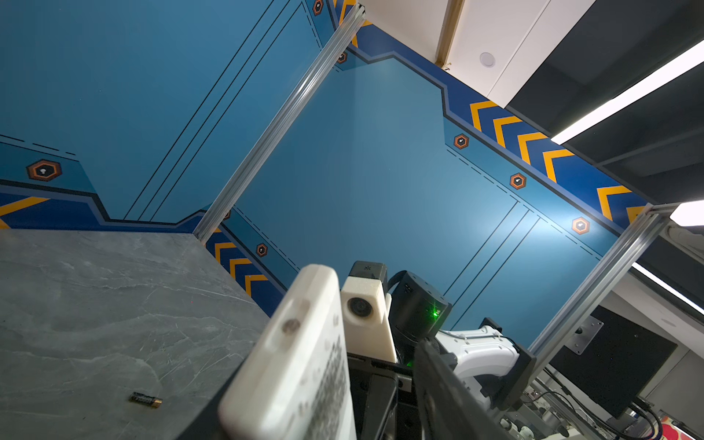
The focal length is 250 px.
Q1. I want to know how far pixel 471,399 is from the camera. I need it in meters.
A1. Looks like 0.069 m.

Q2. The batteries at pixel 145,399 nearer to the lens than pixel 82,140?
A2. yes

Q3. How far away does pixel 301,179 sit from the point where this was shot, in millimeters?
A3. It's roughly 868 mm from the lens.

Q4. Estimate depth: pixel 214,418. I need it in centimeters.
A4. Somewhere near 6.1 cm.

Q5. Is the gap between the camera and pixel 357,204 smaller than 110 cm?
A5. yes

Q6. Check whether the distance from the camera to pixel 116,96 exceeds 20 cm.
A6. yes

